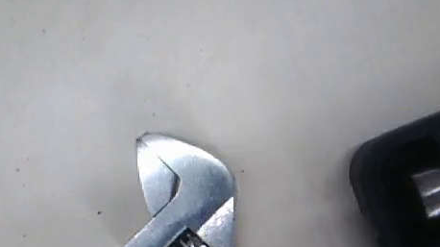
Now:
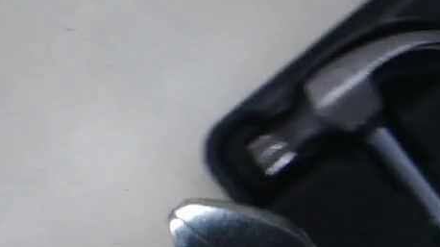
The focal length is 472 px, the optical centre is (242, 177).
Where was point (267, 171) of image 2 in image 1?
[424, 212]
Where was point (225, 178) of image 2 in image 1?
[375, 204]
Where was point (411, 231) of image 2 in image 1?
out of view
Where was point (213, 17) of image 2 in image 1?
[403, 10]
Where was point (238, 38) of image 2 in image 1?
[422, 44]
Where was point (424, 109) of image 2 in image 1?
out of view
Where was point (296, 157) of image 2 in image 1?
out of view
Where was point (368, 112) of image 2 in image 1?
out of view
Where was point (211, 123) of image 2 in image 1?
[358, 131]
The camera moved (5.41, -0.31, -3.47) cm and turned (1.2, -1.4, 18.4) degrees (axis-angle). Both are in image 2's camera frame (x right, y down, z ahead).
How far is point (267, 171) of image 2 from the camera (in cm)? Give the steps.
Same point in image 1: (424, 212)
Lens distortion: small
Corrected for the turn = (424, 212) rotated by (-1.2, 1.4, -18.4) degrees = (441, 160)
Shift in x = 441 - 267 = 174 px
Pixels from centre = 441 - 242 = 199 px
Depth = (focal length * move right - pixels from centre * move ahead) / shift = (472 * 5.41 - 199 * (-3.47)) / 174 = (2553.52 - (-690.53)) / 174 = 3244.05 / 174 = 18.6 cm
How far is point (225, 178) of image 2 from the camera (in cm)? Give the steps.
Same point in image 1: (375, 204)
Lens distortion: small
Corrected for the turn = (375, 204) rotated by (-1.2, 1.4, -18.4) degrees = (391, 168)
Shift in x = 391 - 225 = 166 px
Pixels from centre = 391 - 242 = 149 px
Depth = (focal length * move right - pixels from centre * move ahead) / shift = (472 * 5.41 - 149 * (-3.47)) / 166 = (2553.52 - (-517.03)) / 166 = 3070.55 / 166 = 18.5 cm
